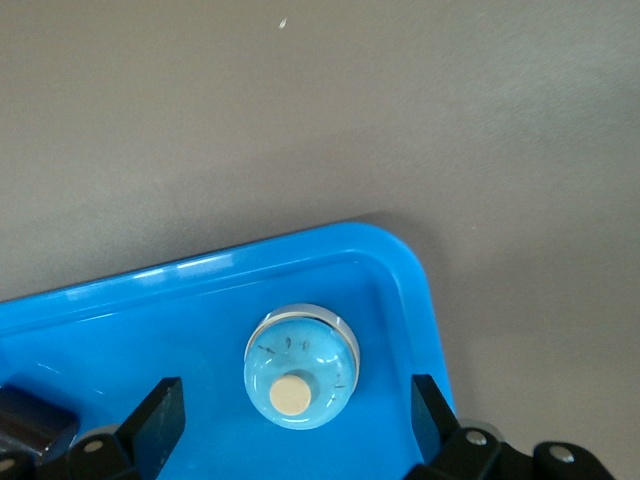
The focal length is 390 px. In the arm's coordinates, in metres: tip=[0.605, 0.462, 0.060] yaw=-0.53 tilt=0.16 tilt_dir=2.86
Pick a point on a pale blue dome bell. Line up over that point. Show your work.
Pale blue dome bell: at (303, 352)
Spot straight below the gripper: (306, 358)
Error right in the picture ≈ -0.002 m
Error up in the picture ≈ 0.002 m
Picture right, in the arm's axes = (cos(yaw), sin(yaw)) = (cos(-0.53), sin(-0.53)) = (0.863, -0.506)
Picture up, in the arm's axes = (-sin(yaw), cos(yaw)) = (0.506, 0.863)
Move = error right · picture right + error up · picture up = -0.002 · (0.863, -0.506) + 0.002 · (0.506, 0.863) = (-0.001, 0.003) m
New position = tip + move = (0.605, 0.462) + (-0.001, 0.003) = (0.604, 0.465) m
Length of the move = √((-0.001)² + 0.003²) = 0.003 m
Lined up before moving (within 0.02 m)? 0.003 < 0.02, so yes
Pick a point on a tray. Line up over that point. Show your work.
Tray: at (92, 345)
Spot straight below the gripper: (306, 358)
Error right in the picture ≈ -0.143 m
Error up in the picture ≈ -0.017 m (as if seen from straight overhead; perspective puts the point's pixel above the landing spot)
Picture right, in the arm's axes = (cos(yaw), sin(yaw)) = (cos(-0.53), sin(-0.53)) = (0.863, -0.506)
Picture up, in the arm's axes = (-sin(yaw), cos(yaw)) = (0.506, 0.863)
Move = error right · picture right + error up · picture up = -0.143 · (0.863, -0.506) + (-0.017) · (0.506, 0.863) = (-0.132, 0.058) m
New position = tip + move = (0.605, 0.462) + (-0.132, 0.058) = (0.473, 0.520) m
Length of the move = √((-0.132)² + 0.058²) = 0.144 m
Lined up before moving (within 0.02 m)? 0.144 ≥ 0.02, so no
